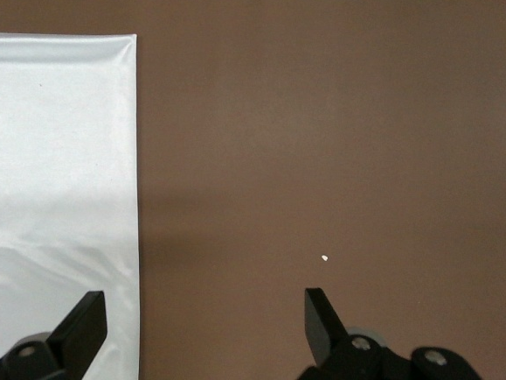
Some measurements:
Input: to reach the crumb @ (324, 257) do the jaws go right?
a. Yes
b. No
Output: a
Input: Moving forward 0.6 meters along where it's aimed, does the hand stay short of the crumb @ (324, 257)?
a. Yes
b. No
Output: b
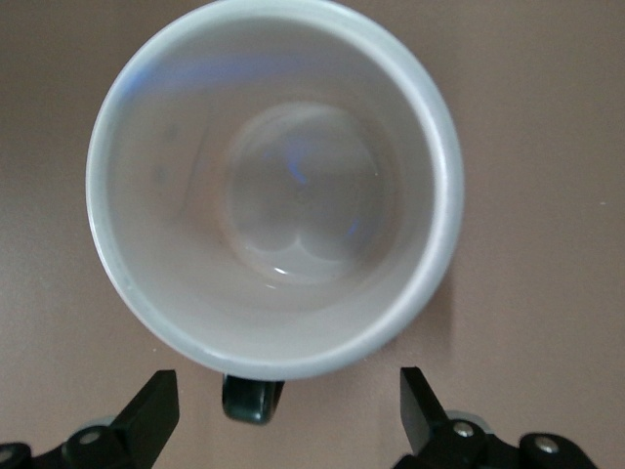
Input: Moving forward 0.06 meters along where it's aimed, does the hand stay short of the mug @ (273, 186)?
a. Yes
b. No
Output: b
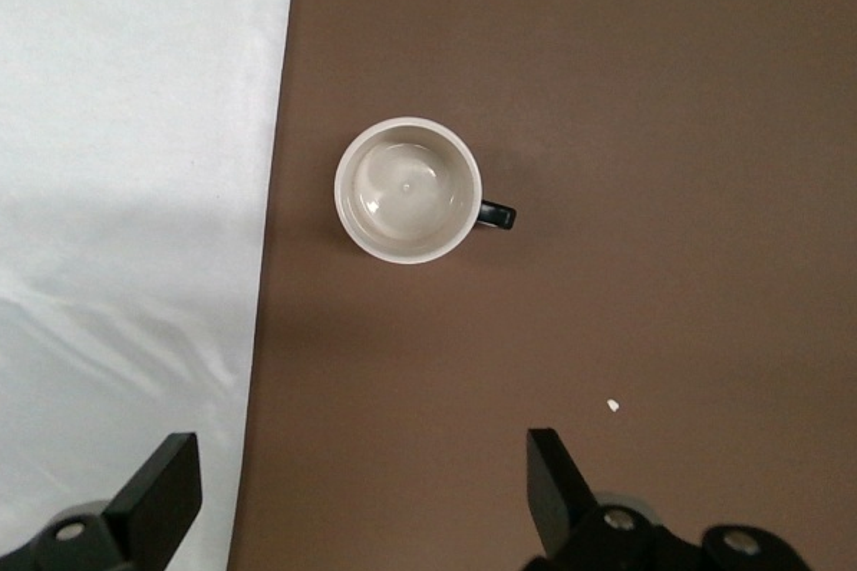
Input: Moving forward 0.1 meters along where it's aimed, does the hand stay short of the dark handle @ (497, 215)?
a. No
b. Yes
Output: b
